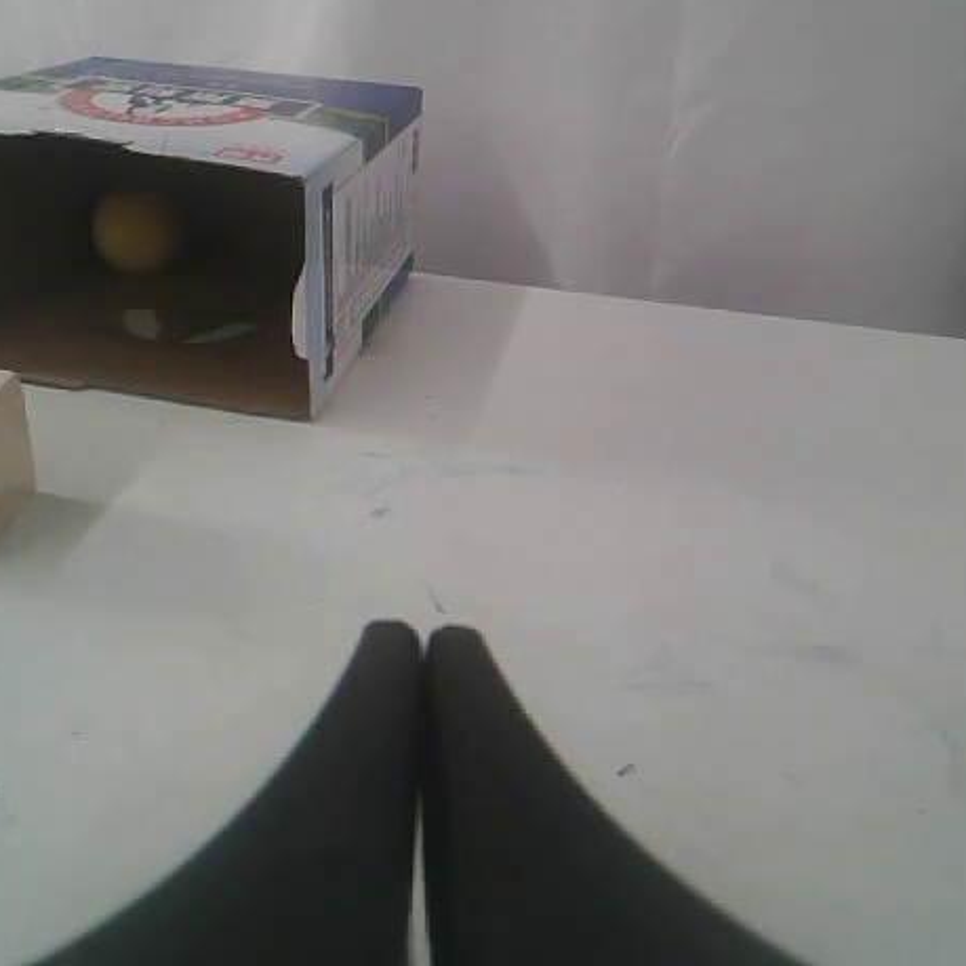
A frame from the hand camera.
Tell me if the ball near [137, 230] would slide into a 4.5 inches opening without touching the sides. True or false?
true
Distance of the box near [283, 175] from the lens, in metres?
It's about 0.490 metres away.
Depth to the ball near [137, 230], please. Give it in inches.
Maybe 28.0 inches.
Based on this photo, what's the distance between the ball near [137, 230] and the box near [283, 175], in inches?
Around 10.1 inches, point to point.
